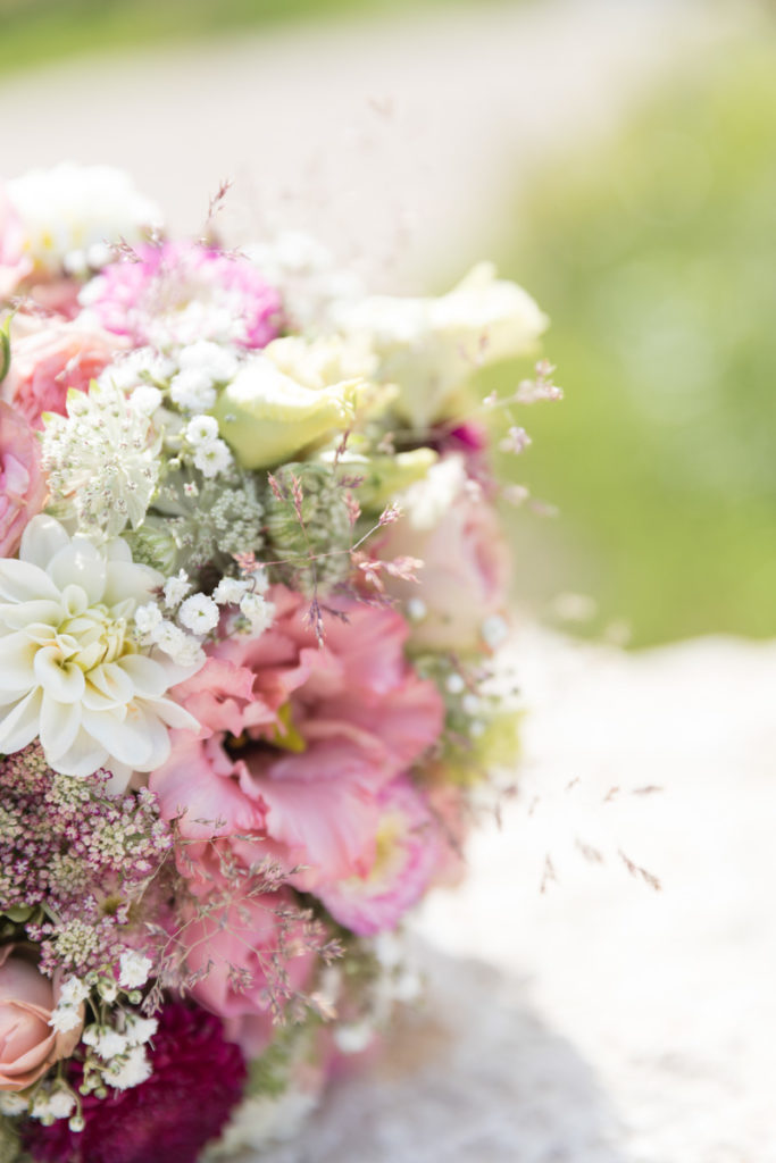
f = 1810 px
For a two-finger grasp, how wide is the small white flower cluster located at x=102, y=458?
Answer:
35 millimetres
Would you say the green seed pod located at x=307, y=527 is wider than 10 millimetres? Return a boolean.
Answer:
true
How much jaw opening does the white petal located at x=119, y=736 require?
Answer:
10 millimetres
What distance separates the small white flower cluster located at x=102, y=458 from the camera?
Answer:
417 millimetres
